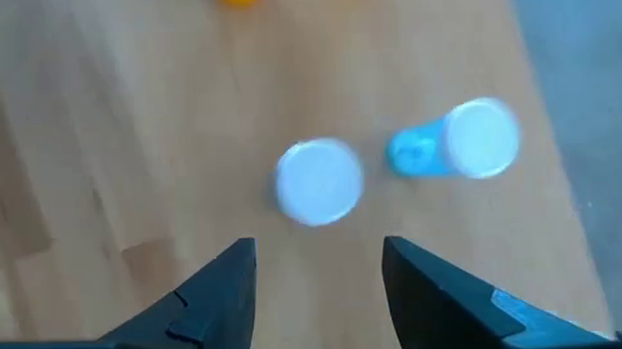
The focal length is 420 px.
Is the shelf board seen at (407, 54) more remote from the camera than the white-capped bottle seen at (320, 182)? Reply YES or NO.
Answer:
YES
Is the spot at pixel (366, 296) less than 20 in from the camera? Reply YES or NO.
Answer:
YES
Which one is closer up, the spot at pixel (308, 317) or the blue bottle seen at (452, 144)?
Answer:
The closer one is the blue bottle seen at (452, 144).
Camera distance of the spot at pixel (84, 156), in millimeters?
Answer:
I'd say 306 mm.
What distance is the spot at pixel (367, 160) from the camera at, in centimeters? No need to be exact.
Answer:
Approximately 20 cm.
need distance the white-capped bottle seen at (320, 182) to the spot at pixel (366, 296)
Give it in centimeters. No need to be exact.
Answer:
About 9 cm, straight-line.
